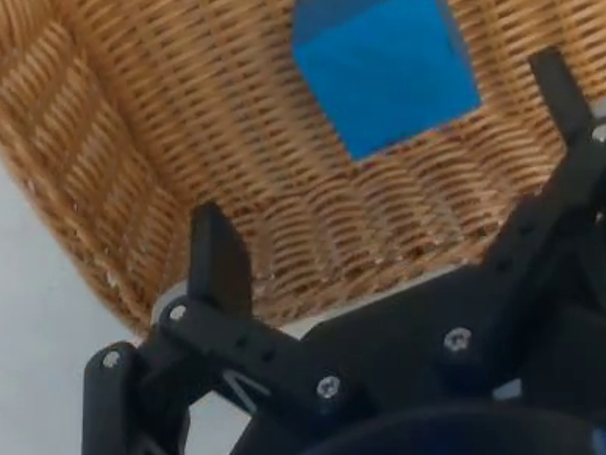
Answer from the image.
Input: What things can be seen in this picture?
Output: A wicker basket, a blue block, a black gripper and a pale surface are in view.
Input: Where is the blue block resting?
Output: In the wicker basket
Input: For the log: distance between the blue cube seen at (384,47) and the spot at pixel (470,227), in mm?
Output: 88 millimetres
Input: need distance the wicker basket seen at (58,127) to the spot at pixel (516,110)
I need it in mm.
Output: 184 millimetres
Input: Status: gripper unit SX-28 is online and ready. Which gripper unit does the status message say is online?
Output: SX-28
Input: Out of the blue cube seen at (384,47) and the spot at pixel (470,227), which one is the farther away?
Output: the spot at pixel (470,227)
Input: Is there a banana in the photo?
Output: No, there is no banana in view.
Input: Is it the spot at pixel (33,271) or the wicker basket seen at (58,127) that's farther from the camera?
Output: the spot at pixel (33,271)
